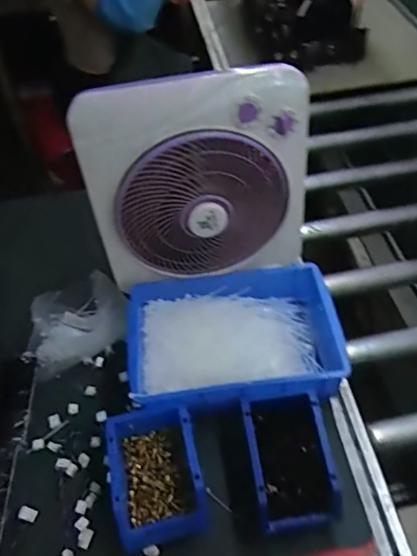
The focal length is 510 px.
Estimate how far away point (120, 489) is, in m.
0.608
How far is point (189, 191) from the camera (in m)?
0.706
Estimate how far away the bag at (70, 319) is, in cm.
82.0
